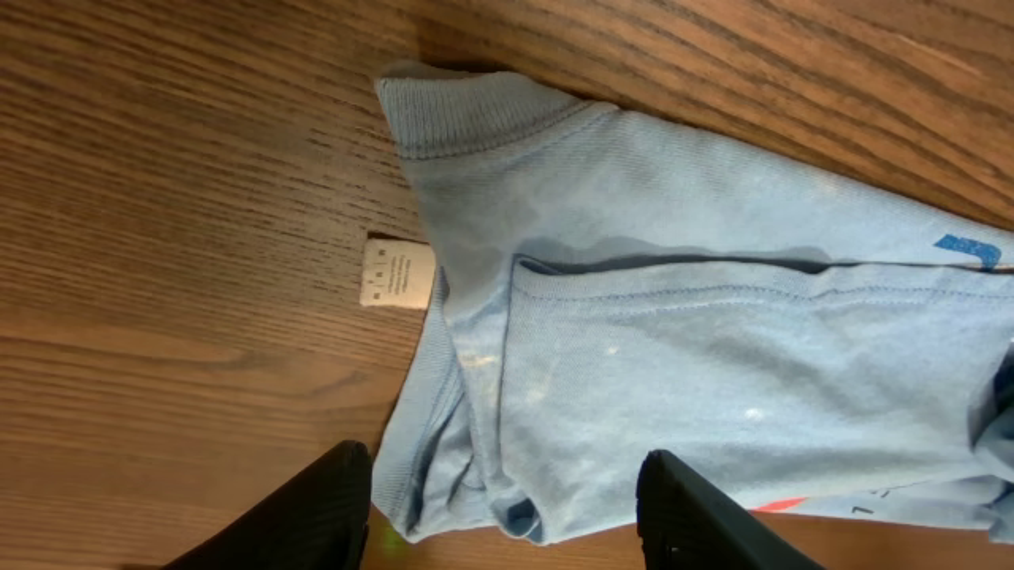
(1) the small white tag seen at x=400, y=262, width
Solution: Just about 22 mm.
